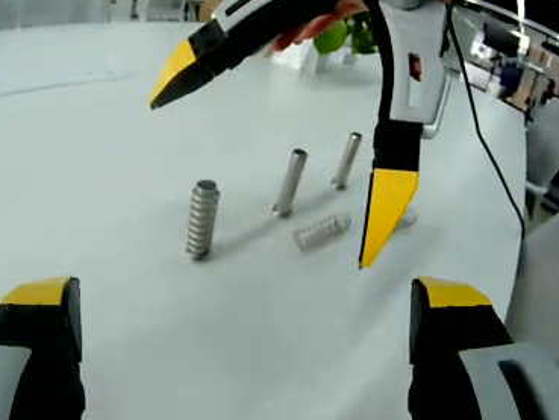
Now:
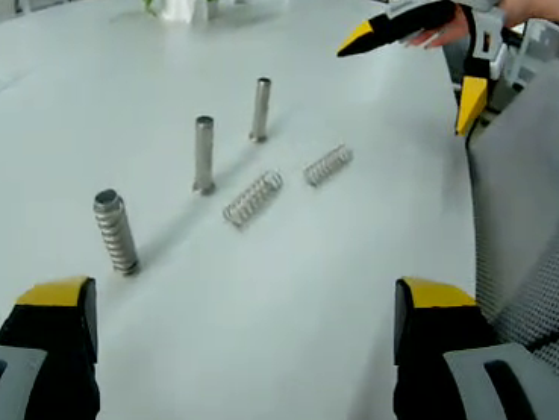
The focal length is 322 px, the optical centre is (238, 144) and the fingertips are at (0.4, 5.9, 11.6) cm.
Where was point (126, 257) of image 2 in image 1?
[203, 243]
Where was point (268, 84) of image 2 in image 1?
[359, 139]
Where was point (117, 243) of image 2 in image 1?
[201, 227]
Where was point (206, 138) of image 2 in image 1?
[297, 169]
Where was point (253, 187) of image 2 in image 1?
[325, 221]
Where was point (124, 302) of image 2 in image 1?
[187, 280]
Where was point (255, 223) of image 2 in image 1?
[318, 252]
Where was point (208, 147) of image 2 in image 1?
[296, 177]
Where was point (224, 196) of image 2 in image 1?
[298, 222]
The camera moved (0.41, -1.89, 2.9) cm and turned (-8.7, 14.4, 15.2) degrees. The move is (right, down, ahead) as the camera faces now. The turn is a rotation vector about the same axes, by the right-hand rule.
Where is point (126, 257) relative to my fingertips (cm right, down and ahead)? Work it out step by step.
In image 1: (203, 243)
Lens distortion: too large to triangulate
Depth by eye ≈ 15.9 cm
Right of the camera ≈ -6.1 cm
Down from the camera ≈ 6.1 cm
From the fingertips = (right, down, depth) − fingertips = (-6.1, 6.1, 15.9) − (0.4, 5.9, 11.6) = (-6.5, 0.2, 4.3) cm
Between the fingers? no
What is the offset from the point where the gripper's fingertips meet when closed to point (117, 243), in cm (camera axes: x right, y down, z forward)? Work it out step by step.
In image 1: (201, 227)
Lens distortion: too large to triangulate
Depth by eye ≈ 15.0 cm
Right of the camera ≈ -6.2 cm
Down from the camera ≈ 5.0 cm
From the fingertips = (right, down, depth) − fingertips = (-6.2, 5.0, 15.0) − (0.4, 5.9, 11.6) = (-6.6, -0.9, 3.4) cm
Between the fingers? no
